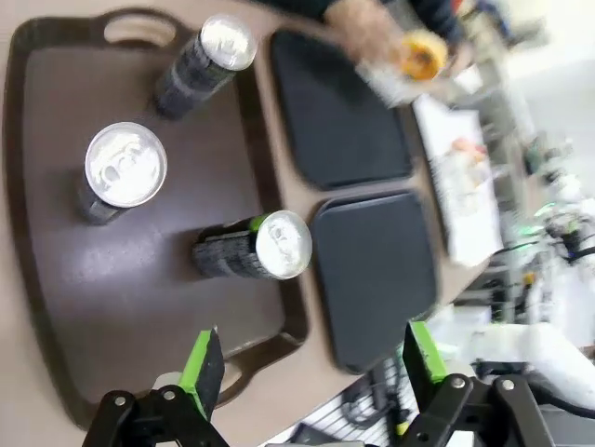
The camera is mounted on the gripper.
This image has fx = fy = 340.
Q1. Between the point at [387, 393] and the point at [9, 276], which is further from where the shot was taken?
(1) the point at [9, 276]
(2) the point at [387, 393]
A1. 2

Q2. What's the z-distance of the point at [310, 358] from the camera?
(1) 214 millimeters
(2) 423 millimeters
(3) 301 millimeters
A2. 2

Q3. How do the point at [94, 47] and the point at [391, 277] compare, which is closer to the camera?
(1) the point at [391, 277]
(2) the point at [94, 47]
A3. 2

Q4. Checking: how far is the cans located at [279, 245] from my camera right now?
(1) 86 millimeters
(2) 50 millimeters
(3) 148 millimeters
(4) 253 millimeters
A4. 4

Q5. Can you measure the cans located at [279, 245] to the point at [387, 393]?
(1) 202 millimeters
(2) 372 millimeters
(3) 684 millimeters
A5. 3

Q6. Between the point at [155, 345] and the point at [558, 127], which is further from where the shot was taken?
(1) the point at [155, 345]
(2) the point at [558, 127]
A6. 2

